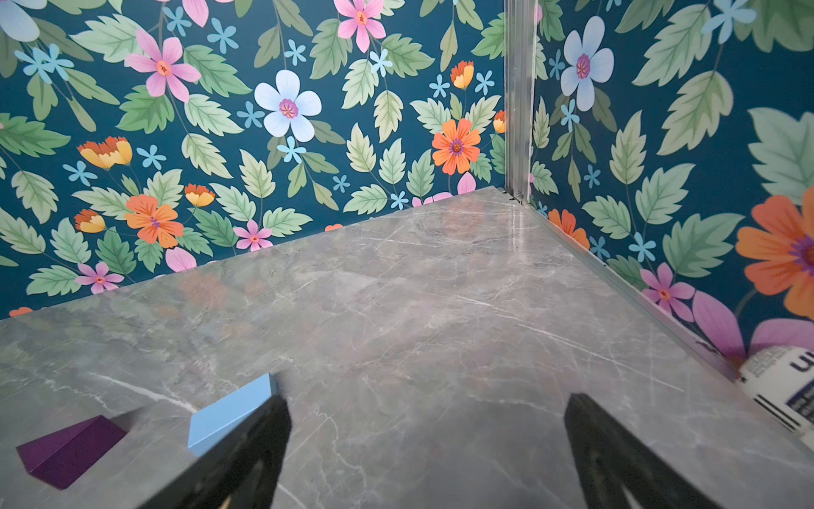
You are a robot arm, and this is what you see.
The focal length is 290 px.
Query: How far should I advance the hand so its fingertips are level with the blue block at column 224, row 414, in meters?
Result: about 0.086 m
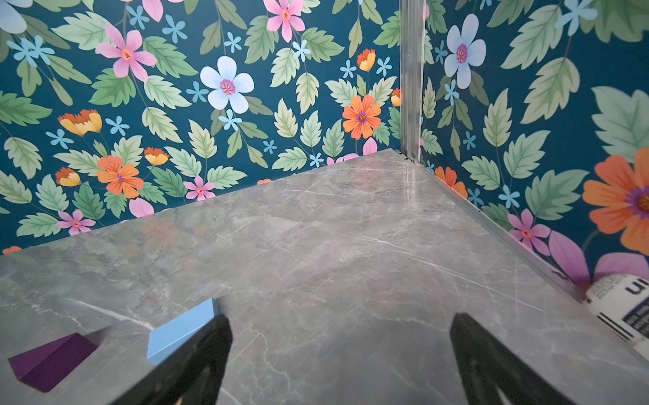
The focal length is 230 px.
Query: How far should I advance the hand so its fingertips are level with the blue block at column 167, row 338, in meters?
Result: about 0.079 m
